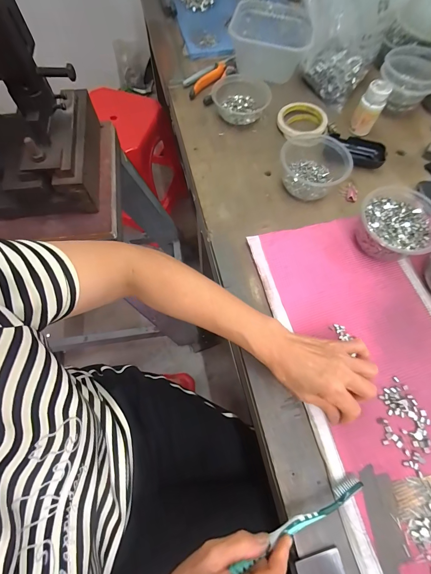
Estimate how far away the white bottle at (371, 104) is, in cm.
52.9
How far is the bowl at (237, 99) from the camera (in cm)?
56.9
